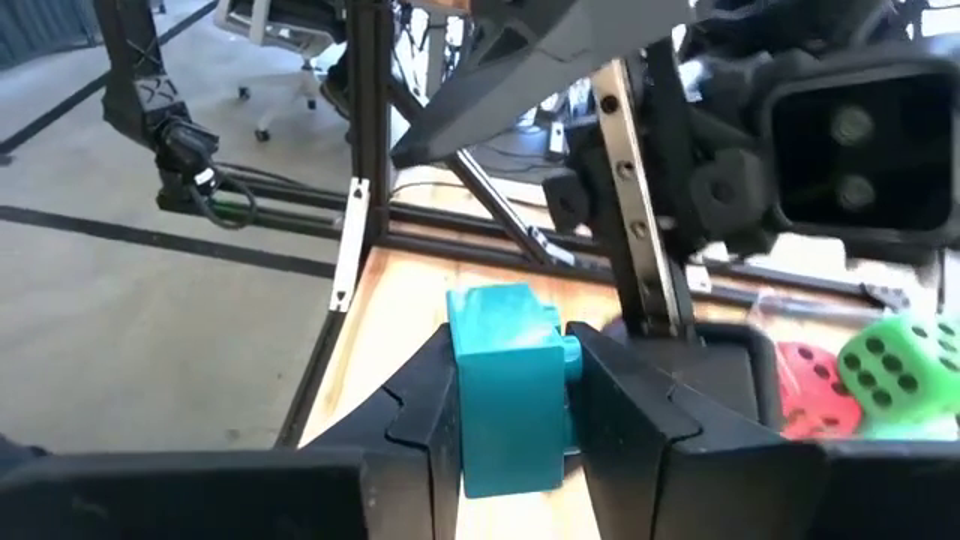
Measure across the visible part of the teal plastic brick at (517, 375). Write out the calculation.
Real size ≈ 4.0 cm
Edge pixels: (510, 284), (528, 492)
Size in the image = √((528 − 510)² + (492 − 284)²) = 209 px
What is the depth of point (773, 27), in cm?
17.7
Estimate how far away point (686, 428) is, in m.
0.06
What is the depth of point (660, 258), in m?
0.16
